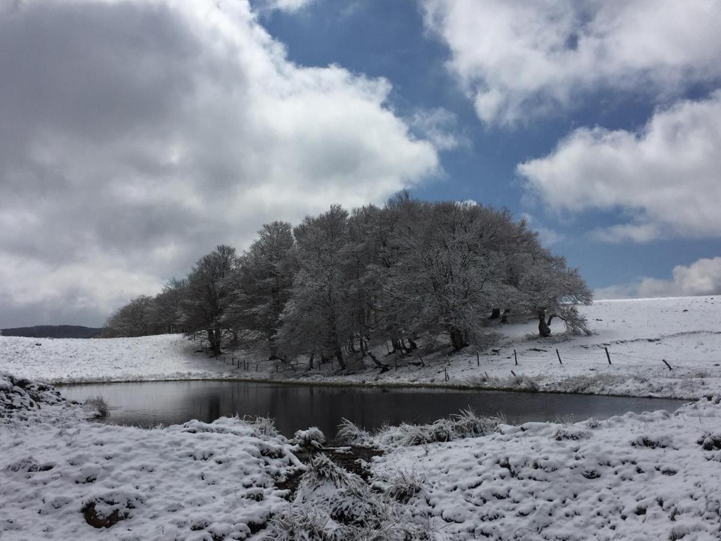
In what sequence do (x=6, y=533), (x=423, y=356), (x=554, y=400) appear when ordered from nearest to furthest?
1. (x=6, y=533)
2. (x=554, y=400)
3. (x=423, y=356)

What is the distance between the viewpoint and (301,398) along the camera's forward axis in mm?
25031

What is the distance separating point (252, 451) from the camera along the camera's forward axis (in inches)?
369

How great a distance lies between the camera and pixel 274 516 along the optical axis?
720cm

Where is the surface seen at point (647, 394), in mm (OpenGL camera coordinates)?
(12159, -5222, -18234)

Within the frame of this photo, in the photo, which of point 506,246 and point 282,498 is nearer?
point 282,498

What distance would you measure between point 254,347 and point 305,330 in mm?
11639

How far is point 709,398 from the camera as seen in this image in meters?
11.1

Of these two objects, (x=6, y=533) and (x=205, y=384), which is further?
(x=205, y=384)

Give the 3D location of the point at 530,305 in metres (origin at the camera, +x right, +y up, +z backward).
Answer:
(14.00, -2.84, -35.44)

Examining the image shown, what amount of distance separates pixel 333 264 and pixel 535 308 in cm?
1757

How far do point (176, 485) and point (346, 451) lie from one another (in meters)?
4.77

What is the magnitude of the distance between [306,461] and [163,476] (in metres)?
3.54

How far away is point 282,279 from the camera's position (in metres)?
45.7

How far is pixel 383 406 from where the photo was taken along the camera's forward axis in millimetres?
20203

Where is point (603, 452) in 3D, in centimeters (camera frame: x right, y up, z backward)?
(433, -324, -768)

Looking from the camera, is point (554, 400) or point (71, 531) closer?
point (71, 531)

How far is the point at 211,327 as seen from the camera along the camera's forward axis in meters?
53.1

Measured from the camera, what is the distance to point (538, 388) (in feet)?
72.9

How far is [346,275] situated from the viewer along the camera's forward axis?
40.5 m

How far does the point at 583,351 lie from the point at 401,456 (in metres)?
23.3

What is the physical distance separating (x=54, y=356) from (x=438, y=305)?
43654 mm

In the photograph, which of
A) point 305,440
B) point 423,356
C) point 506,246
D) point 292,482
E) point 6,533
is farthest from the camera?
point 506,246
